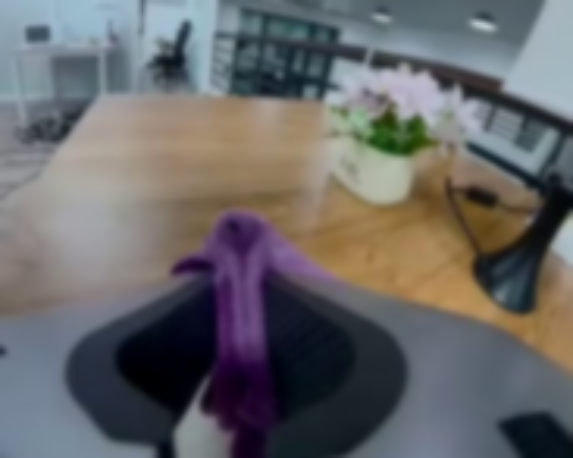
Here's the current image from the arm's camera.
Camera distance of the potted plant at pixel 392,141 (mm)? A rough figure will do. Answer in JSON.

{"estimate_mm": 323}

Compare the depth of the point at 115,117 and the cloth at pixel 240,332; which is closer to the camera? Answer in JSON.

{"estimate": "cloth at pixel 240,332"}

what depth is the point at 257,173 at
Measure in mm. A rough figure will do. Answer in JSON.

{"estimate_mm": 370}

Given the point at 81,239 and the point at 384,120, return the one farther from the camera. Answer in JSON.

{"estimate": "point at 384,120"}

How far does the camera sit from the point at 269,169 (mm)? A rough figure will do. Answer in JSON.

{"estimate_mm": 385}

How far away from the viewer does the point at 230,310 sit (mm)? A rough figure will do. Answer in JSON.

{"estimate_mm": 106}

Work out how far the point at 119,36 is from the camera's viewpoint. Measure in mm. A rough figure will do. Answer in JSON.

{"estimate_mm": 2064}

